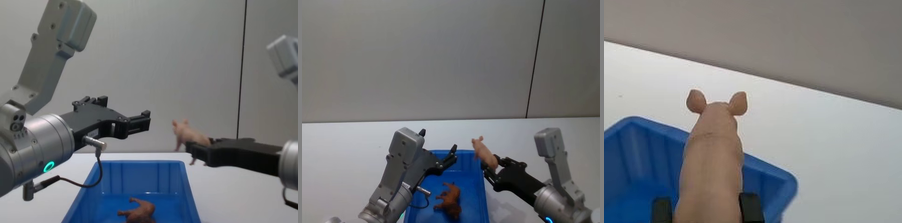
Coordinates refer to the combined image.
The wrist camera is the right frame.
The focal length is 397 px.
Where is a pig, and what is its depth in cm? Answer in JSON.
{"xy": [711, 173], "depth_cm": 17.0}
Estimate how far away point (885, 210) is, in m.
0.356
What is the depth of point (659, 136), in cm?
36.4
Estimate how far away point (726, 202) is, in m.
0.162
